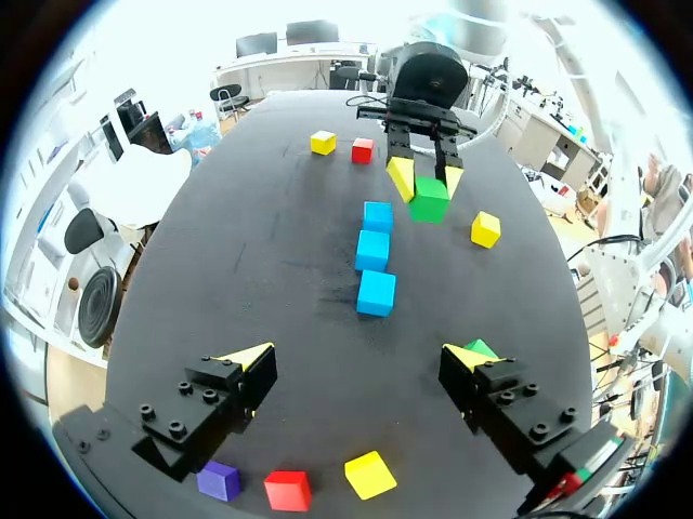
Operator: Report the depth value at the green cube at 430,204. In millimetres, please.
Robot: 186
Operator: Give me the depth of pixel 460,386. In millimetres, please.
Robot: 76
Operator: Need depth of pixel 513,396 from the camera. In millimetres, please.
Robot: 50
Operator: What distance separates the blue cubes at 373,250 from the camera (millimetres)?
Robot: 216
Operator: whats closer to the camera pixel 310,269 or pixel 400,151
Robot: pixel 400,151
